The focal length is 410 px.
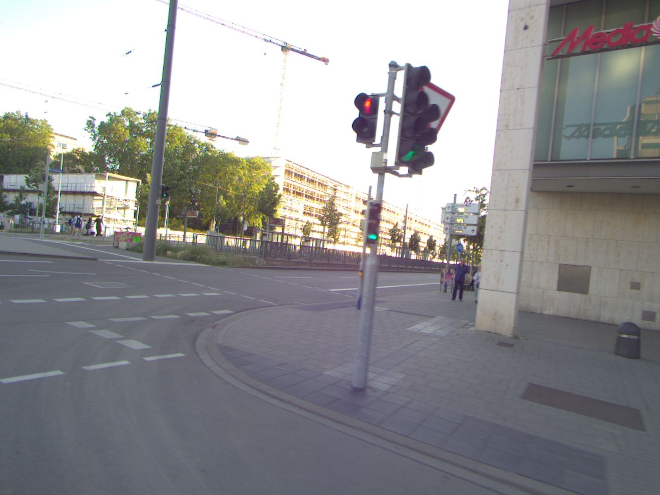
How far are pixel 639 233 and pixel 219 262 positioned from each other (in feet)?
59.6

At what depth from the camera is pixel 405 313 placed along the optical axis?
11.3 m

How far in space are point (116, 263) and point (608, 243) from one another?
57.1 feet

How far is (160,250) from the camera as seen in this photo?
2330 cm

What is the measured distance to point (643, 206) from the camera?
12734 mm

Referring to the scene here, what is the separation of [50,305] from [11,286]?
83.8 inches

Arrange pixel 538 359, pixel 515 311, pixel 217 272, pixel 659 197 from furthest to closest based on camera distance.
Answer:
1. pixel 217 272
2. pixel 659 197
3. pixel 515 311
4. pixel 538 359

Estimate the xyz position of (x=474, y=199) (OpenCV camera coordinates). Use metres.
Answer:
(9.38, -3.02, 26.20)

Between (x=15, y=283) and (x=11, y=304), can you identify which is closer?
(x=11, y=304)

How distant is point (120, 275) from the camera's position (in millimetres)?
12444

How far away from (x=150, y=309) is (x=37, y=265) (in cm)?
708

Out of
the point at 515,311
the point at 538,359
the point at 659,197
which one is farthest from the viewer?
the point at 659,197

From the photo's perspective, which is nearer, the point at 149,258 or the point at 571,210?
the point at 571,210

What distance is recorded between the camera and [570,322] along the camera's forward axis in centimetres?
1253

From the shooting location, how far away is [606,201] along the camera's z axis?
1324cm

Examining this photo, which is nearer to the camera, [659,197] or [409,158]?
[409,158]

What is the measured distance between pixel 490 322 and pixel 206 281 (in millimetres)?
9096

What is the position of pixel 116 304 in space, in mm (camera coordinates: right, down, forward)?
(-4211, 1078, 8168)

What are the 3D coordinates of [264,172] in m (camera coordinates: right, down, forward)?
(-12.55, -13.89, 79.56)

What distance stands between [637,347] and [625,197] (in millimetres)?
6943

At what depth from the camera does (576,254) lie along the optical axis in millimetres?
13579

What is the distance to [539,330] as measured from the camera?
10.6 meters

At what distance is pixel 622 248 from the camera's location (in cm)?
1292
